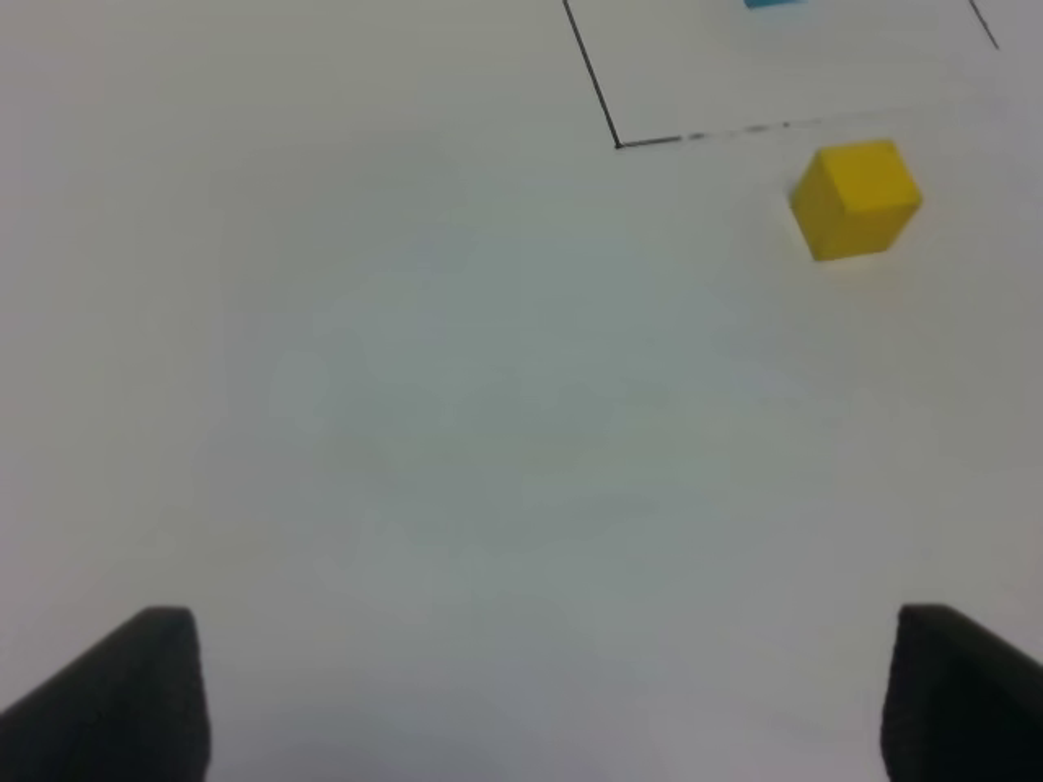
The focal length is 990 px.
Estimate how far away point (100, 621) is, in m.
0.374
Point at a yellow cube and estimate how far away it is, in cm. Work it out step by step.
Pixel: (856, 196)
Edge pixels: (792, 210), (917, 189)
Size in pixels = √((917 − 792)² + (210 − 189)²) = 127 px
Real size ≈ 5.8 cm
Distance from the camera = focal length × real size ÷ size in pixels = 990 × 5.8 ÷ 127 = 45.2 cm
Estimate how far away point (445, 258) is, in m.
0.466
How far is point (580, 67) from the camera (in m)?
0.531
